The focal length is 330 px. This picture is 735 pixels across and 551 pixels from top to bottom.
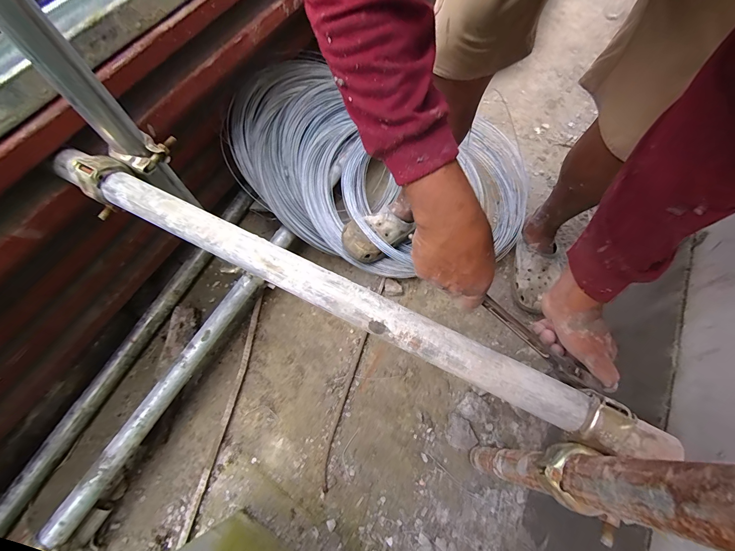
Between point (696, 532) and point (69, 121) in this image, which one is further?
point (69, 121)

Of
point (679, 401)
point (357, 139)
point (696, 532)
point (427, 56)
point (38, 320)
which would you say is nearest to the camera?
point (696, 532)

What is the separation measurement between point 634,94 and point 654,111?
41mm

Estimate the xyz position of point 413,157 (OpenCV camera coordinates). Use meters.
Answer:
(0.041, -0.106, 0.293)

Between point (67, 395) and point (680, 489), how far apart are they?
1.05m

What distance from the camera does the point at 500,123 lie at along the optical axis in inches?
46.19

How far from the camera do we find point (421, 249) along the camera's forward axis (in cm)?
34.9

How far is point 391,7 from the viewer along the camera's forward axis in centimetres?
25.3

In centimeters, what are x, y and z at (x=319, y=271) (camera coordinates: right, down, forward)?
(-6.1, -0.5, 41.3)

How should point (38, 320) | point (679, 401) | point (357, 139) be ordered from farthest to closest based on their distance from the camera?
point (357, 139) > point (38, 320) > point (679, 401)

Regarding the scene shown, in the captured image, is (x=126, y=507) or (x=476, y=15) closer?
(x=476, y=15)

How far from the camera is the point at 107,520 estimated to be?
0.67 m

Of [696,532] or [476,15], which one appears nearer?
[696,532]

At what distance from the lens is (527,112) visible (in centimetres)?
121.5

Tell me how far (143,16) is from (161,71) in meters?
0.08

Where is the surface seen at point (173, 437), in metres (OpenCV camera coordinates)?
(-0.441, 0.368, 0.743)

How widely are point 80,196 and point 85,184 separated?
0.307ft

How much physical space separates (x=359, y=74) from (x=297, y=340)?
674mm

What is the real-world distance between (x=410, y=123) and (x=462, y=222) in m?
0.10

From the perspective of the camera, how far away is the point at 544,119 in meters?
1.18

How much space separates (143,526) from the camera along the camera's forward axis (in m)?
0.67

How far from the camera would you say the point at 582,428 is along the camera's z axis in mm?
351

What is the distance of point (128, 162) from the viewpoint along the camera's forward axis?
1.605ft
